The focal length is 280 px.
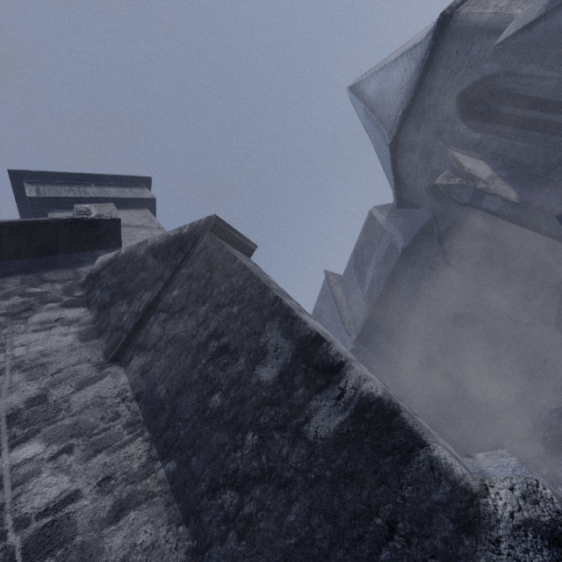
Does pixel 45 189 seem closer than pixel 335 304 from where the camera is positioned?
Yes

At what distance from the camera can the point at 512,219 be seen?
237 inches

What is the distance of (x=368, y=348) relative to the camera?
15852 mm

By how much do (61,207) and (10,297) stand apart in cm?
809

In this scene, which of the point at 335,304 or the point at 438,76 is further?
the point at 335,304

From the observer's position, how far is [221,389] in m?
1.96

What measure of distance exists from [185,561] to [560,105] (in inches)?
377

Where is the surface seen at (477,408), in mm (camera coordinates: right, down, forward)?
(8501, 5534, 12172)

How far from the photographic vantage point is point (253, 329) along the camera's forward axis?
6.43 feet

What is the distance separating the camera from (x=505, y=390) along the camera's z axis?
36.9 ft

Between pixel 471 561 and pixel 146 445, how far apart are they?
2094mm

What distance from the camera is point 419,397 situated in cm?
1377

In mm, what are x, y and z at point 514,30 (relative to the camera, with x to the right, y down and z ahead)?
(4855, -5221, 5852)

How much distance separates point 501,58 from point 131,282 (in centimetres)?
884

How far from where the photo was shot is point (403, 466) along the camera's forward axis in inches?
52.9

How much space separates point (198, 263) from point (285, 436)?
1512mm

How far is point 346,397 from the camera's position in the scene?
1549 millimetres

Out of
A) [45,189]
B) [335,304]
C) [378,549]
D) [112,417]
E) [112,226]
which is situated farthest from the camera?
[335,304]

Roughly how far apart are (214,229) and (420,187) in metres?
8.52

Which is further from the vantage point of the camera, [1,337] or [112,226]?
[112,226]

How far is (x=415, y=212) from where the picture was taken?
1409cm

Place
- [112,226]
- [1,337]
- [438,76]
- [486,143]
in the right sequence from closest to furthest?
[1,337] < [112,226] < [486,143] < [438,76]

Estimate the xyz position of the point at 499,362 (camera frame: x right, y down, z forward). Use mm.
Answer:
(8694, 3236, 11195)
